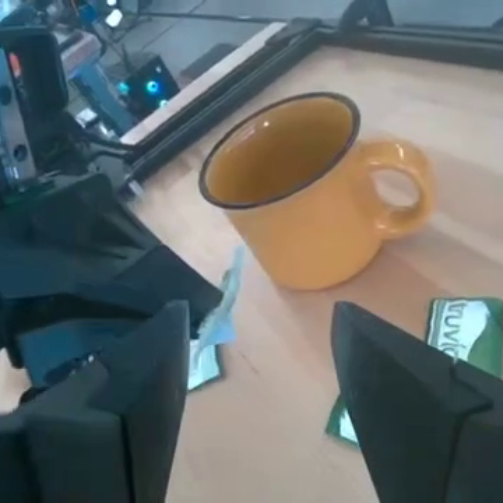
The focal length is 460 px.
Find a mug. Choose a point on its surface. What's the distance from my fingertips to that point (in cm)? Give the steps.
Where the fingertips would meet: at (267, 328), depth ~ 10.9 cm
Mug: at (288, 166), depth ~ 33.9 cm
Ahead = object depth - fingertip depth = 33.9 - 10.9 = 23.0 cm
Right of the fingertips ~ 3.8 cm
Down from the fingertips ~ -8.2 cm
Straight-line distance = sqrt(ahead**2 + right**2 + down**2) = sqrt(23.0**2 + 3.8**2 + (-8.2)**2) = 24.7 cm
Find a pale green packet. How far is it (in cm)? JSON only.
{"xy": [465, 327], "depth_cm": 24.7}
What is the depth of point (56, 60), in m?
0.178
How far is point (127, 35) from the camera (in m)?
3.740
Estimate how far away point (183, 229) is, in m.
0.465
